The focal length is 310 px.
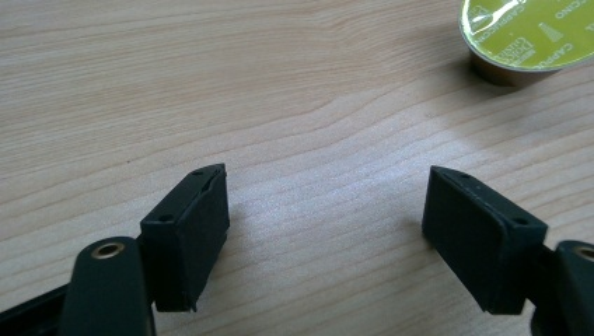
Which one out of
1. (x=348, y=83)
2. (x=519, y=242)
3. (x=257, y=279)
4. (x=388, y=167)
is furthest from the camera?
(x=348, y=83)

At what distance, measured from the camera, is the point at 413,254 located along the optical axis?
0.10 m

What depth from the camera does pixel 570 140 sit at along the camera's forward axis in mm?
125

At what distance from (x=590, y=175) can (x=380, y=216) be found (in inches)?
3.33

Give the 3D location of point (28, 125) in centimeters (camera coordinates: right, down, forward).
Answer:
(-11.4, -1.8, 12.9)

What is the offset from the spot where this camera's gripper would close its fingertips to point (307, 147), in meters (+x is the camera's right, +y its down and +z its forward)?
(-0.005, -0.016, 0.010)

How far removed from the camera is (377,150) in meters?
0.12

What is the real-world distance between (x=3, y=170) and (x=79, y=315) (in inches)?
4.36

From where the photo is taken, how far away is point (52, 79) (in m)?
0.14

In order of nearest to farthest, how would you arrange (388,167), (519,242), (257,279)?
(519,242) → (257,279) → (388,167)

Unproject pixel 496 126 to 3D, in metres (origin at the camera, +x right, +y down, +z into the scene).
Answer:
(0.085, -0.018, 0.129)

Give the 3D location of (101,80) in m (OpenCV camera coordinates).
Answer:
(-0.092, -0.041, 0.141)

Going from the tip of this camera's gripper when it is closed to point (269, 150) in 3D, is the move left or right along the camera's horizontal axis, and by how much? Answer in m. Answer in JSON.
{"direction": "left", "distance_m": 0.021}

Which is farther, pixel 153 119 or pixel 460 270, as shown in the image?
pixel 153 119

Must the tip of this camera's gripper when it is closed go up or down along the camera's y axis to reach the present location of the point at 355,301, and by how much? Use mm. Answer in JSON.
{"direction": "down", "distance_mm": 34}

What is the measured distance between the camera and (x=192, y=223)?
0.226 feet

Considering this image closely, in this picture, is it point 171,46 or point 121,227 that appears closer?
point 121,227

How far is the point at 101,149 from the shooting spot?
4.84 inches

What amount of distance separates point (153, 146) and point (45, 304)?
73 mm

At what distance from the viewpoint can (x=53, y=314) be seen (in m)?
0.06

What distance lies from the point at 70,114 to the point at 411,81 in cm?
15.3

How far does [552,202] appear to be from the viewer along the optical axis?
0.11 metres

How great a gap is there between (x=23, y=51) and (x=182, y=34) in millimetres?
79

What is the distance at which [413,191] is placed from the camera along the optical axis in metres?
0.11

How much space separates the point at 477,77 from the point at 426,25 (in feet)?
0.14

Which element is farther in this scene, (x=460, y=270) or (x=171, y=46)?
(x=171, y=46)

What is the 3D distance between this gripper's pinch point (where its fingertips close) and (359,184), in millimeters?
14
